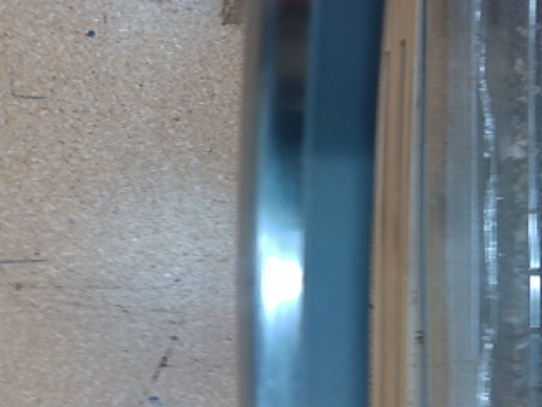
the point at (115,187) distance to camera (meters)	0.28
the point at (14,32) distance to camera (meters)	0.27
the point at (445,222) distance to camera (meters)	0.21
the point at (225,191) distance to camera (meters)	0.28
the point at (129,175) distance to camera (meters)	0.28
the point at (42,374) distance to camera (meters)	0.29
